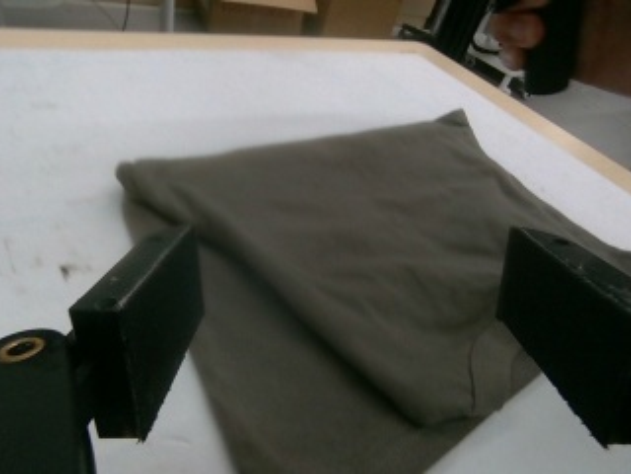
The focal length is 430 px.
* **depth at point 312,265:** 0.24 m.
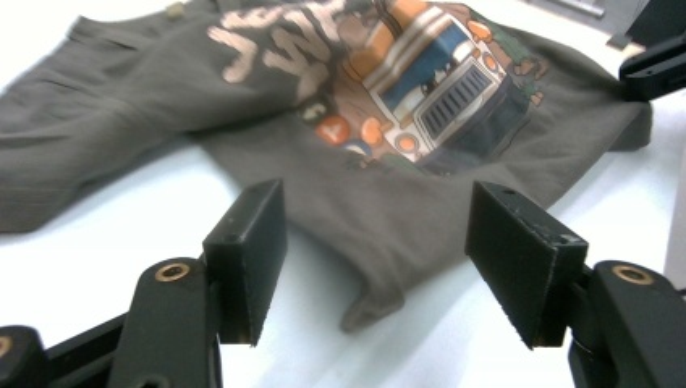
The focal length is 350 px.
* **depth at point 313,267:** 0.16 m.
